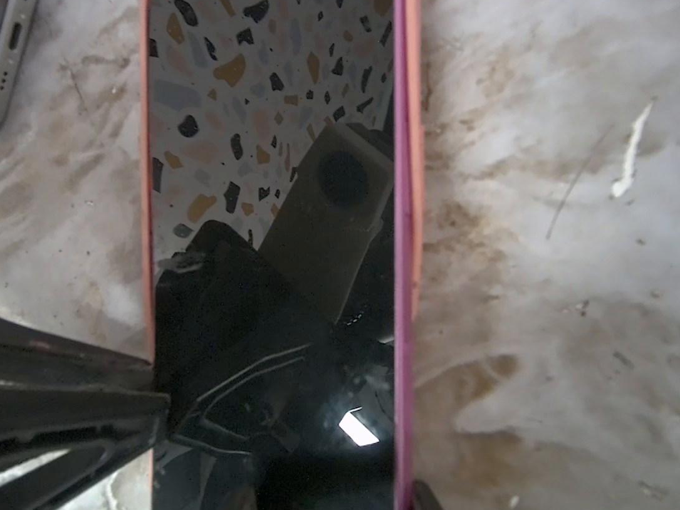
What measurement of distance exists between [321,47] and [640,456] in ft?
0.353

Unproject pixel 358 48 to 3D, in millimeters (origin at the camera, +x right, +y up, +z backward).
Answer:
(4, 41, -91)

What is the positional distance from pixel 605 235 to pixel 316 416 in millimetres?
72

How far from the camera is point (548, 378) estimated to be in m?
0.095

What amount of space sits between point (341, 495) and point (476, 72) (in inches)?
3.62

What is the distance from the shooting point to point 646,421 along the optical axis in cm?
9.0

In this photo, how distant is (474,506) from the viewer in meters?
0.101

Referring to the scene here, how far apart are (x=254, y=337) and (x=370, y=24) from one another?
0.070 metres

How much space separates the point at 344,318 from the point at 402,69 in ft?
0.163

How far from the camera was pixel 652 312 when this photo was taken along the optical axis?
0.293 feet

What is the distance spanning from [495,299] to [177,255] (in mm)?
80

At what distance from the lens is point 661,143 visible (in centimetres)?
8.8

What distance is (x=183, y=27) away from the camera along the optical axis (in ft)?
0.355

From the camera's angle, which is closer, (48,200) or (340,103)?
(340,103)

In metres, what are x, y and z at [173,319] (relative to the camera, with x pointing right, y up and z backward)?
(-0.044, -0.016, -0.109)

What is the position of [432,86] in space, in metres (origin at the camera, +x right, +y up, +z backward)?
(0.022, 0.037, -0.101)

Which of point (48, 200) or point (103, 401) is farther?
point (48, 200)

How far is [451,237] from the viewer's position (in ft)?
0.331

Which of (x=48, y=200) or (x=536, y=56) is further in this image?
(x=48, y=200)

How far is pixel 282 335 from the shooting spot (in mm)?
96

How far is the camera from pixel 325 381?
3.56 inches
